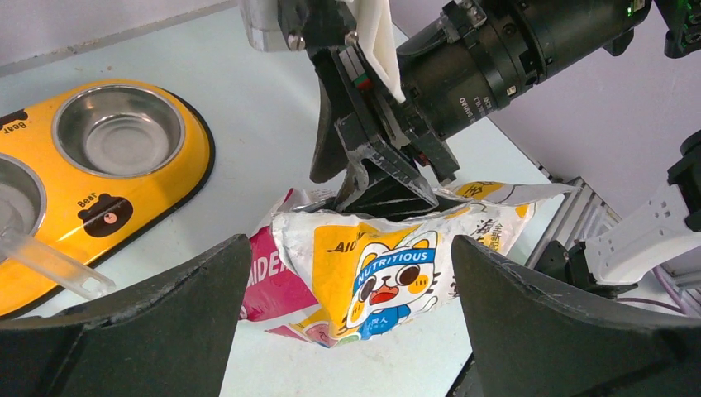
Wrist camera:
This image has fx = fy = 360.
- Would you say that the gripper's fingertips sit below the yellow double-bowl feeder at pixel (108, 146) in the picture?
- Yes.
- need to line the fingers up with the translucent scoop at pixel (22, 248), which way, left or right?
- Left.
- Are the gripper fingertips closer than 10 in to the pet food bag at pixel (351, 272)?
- Yes.
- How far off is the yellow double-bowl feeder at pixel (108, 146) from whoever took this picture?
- Approx. 18.0 in.
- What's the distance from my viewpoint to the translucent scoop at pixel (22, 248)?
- Approx. 13.2 in.
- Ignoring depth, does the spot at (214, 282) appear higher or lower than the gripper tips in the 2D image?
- Lower.
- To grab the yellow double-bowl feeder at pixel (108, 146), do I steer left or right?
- Left.
